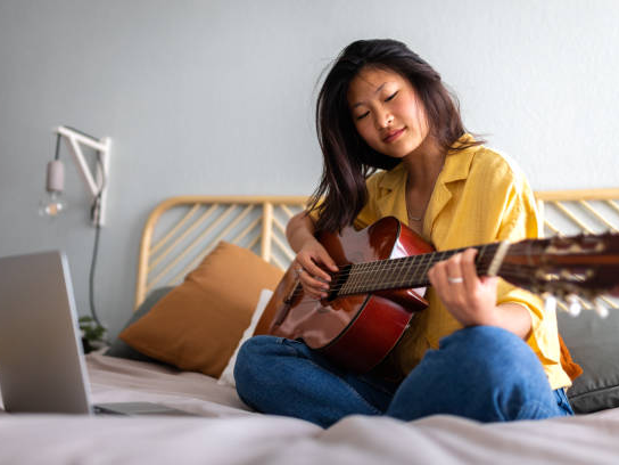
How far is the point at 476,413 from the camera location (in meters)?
0.71

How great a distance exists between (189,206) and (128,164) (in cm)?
33

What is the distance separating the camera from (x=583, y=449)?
0.53 m

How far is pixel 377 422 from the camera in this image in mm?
569

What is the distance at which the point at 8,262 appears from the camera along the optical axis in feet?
2.52

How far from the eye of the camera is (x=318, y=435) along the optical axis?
64 centimetres

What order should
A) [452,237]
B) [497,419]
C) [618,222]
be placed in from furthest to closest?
[618,222] → [452,237] → [497,419]

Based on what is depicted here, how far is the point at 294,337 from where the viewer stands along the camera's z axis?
1.16m

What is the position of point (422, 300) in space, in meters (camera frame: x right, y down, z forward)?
(0.19, 0.12, 1.01)

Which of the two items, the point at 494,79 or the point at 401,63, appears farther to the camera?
the point at 494,79

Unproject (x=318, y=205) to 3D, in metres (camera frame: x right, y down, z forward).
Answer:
(0.02, -0.07, 1.45)

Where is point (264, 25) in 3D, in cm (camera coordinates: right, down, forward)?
(-17, -78, 224)

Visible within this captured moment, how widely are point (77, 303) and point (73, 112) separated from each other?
2.70 ft

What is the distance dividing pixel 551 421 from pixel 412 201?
2.24ft

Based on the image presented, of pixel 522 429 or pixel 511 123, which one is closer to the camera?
pixel 522 429

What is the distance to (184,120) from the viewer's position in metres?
2.33

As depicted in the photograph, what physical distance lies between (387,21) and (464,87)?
372mm

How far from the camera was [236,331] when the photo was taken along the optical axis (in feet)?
5.60

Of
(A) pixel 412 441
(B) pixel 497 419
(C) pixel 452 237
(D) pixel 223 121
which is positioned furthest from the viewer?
(D) pixel 223 121

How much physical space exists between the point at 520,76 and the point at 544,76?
0.07m

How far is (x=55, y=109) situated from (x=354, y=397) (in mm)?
2125

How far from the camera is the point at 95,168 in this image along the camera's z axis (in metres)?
2.43

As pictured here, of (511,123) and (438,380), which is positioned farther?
(511,123)
